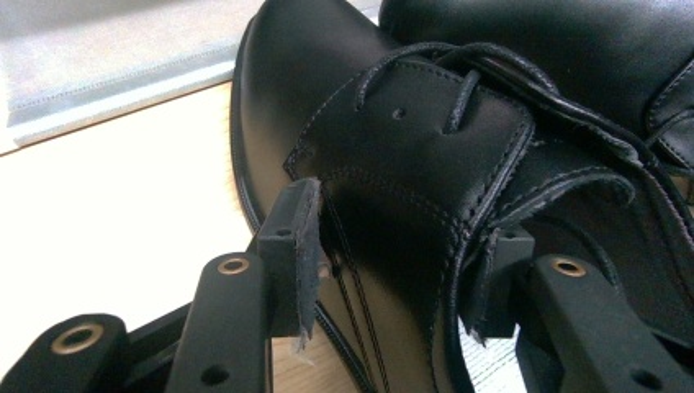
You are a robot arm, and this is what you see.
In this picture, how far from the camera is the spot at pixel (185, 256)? 162 millimetres
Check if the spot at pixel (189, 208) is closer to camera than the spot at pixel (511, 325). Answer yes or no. No
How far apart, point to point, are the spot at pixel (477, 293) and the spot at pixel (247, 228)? 122 millimetres
